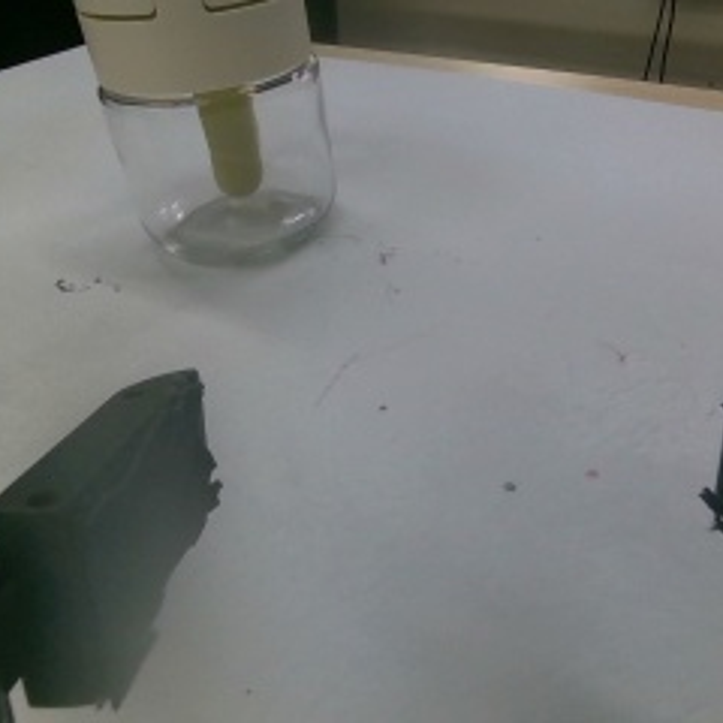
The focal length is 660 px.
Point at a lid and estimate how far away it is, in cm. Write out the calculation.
Location: (176, 49)
Endpoints: (88, 49), (308, 49)
Span in the image = 308 - 88 = 220 px
True span ≈ 7.5 cm
Distance from the camera = focal length * true span / span in the image = 660 * 7.5 / 220 = 22.5 cm
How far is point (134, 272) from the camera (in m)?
0.268
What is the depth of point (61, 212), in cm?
31.9
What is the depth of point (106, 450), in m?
0.073
